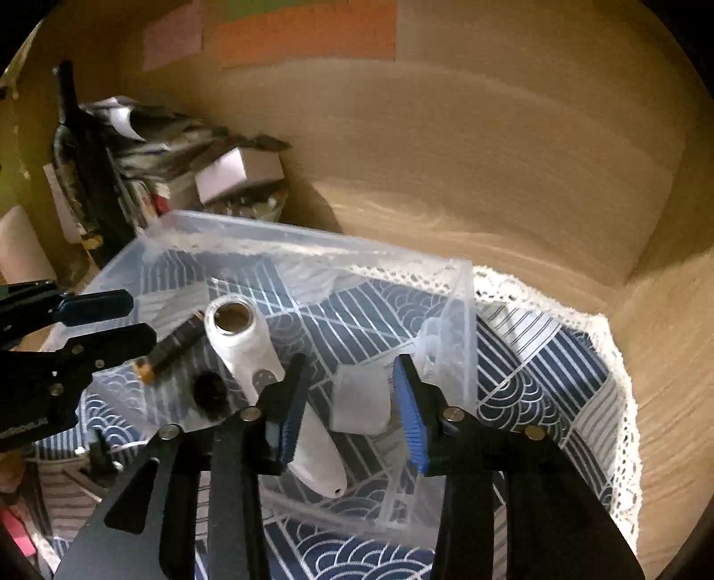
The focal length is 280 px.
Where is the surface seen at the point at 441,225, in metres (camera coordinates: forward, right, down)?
(0.270, 0.095, -0.075)

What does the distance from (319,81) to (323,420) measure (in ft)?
0.952

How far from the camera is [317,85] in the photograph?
208 millimetres

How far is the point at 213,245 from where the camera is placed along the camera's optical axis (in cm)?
24.5

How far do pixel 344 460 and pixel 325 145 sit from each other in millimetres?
278

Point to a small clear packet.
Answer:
(361,402)

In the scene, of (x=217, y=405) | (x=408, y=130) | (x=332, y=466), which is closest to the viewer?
(x=332, y=466)

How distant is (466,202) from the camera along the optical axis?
24.3 cm

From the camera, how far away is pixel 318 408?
0.168m

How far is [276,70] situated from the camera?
0.204m

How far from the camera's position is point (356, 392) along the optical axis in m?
0.175

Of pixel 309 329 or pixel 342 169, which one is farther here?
pixel 342 169

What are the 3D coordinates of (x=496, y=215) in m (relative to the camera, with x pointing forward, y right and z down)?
(0.238, 0.144, -0.081)

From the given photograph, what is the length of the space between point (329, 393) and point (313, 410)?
16mm

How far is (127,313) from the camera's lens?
0.444 feet

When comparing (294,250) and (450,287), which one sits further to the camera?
(294,250)

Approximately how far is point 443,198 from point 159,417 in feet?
1.014

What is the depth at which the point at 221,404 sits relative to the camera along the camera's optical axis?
0.529 feet
